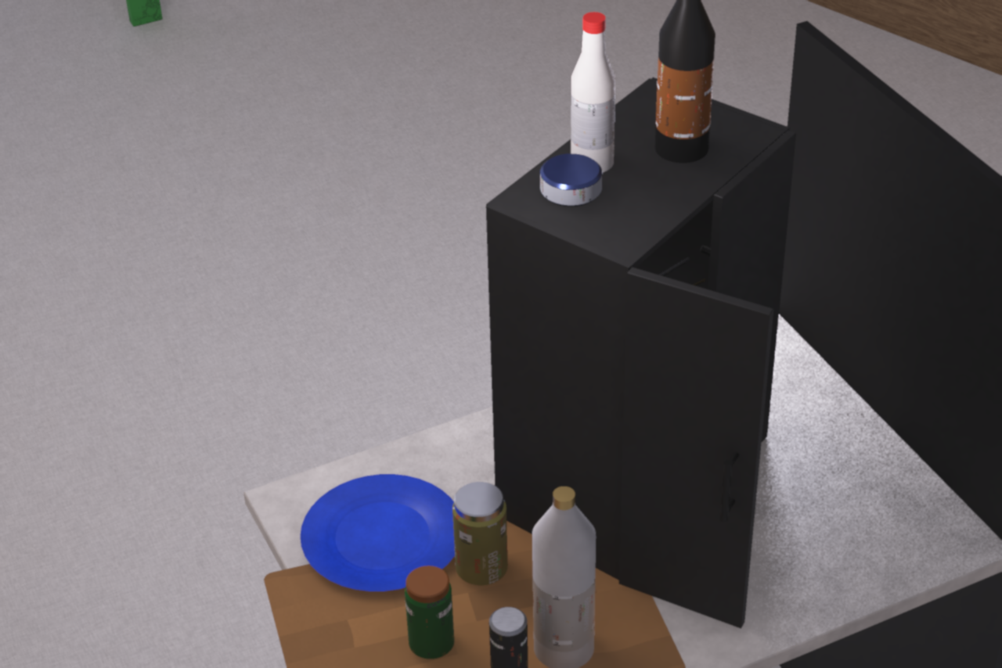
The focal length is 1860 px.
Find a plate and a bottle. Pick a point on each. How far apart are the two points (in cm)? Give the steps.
Plate: pixel (378, 531), depth ≈ 288.6 cm
Bottle: pixel (564, 583), depth ≈ 255.3 cm
Difference across the image ≈ 28.0 cm
Depth difference = 288.6 − 255.3 = 33.3 cm
Distance = √(difference across the image² + depth difference²) = √(28.0² + 33.3²) = 43.5 cm
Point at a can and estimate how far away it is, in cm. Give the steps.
Pixel: (571, 180)
Edges: (540, 179), (601, 179)
Size in the image = 601 − 540 = 61 px
Physical size ≈ 8.3 cm
Depth = focal length × physical size / size in the image = 1860 × 8.3 / 61 = 253.1 cm
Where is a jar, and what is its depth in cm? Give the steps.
Pixel: (429, 612)
Edges: (406, 614), (452, 610)
Size in the image = √((452 − 406)² + (614 − 610)²) = 46 px
Physical size ≈ 6.4 cm
Depth = focal length × physical size / size in the image = 1860 × 6.4 / 46 = 258.8 cm
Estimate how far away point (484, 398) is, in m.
4.38
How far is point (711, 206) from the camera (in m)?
2.83
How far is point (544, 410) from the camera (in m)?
2.69
